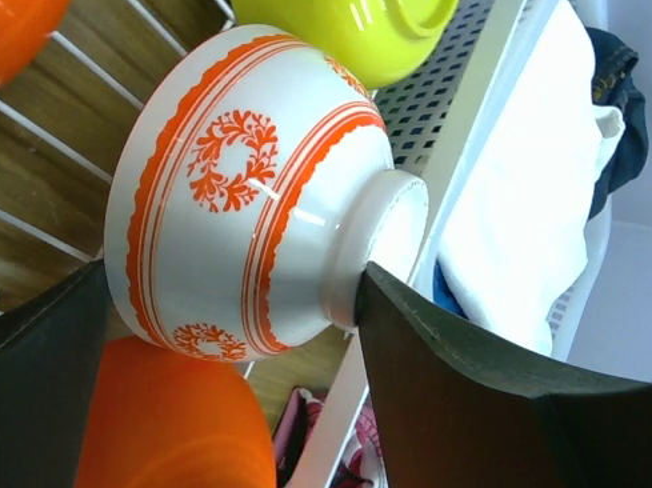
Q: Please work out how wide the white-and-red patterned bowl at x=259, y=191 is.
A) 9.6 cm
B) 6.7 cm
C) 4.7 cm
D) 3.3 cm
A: A) 9.6 cm
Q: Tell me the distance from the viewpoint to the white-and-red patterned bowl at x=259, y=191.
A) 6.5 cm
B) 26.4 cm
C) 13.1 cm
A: C) 13.1 cm
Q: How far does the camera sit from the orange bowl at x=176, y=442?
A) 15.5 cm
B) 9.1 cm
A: A) 15.5 cm
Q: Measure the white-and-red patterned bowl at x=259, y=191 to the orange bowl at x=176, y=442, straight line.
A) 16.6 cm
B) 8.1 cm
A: B) 8.1 cm
